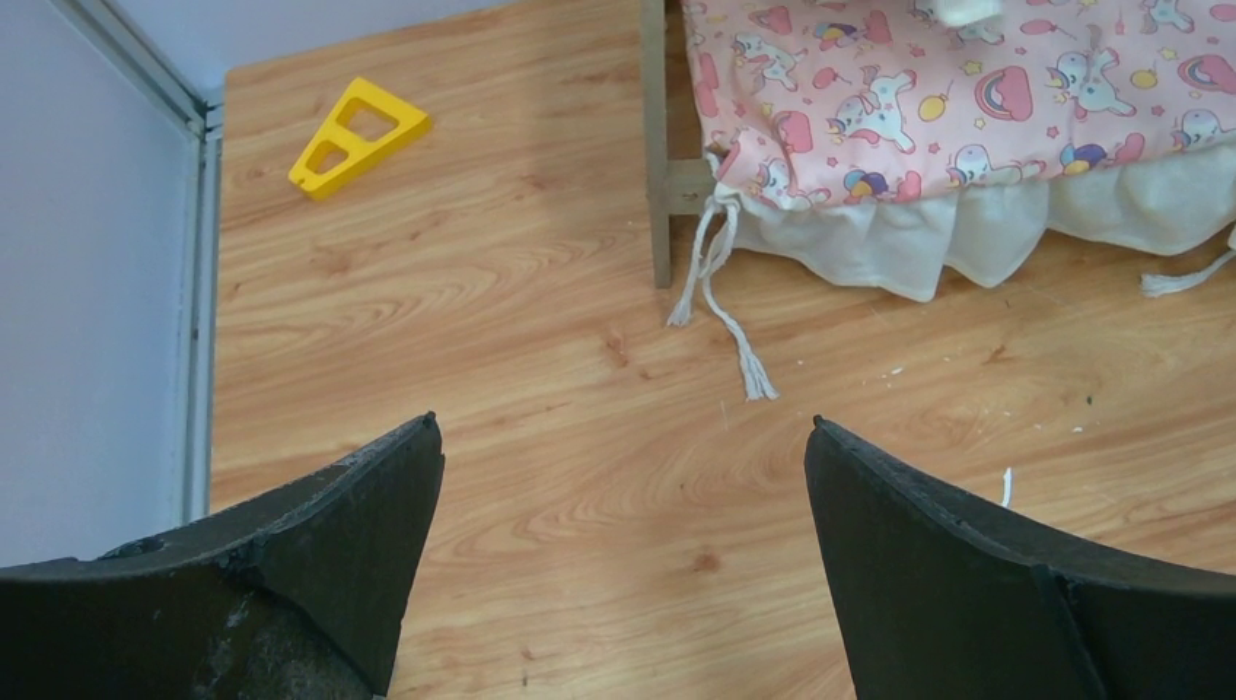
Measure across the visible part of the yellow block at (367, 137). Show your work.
Actual size ≈ 11.2 cm
Edge pixels: (328, 195), (395, 97)
Size in the image = sqrt((395 - 328)^2 + (195 - 97)^2) = 119 px
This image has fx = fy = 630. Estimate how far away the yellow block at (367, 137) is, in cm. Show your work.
Distance from the camera = focal length * actual size / size in the image = 630 * 11.2 / 119 = 59.3 cm
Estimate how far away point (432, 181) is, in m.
0.57
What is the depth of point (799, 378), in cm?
46.7
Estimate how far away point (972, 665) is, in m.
0.08
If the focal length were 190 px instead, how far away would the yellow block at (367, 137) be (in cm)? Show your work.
Distance from the camera = focal length * actual size / size in the image = 190 * 11.2 / 119 = 17.9 cm
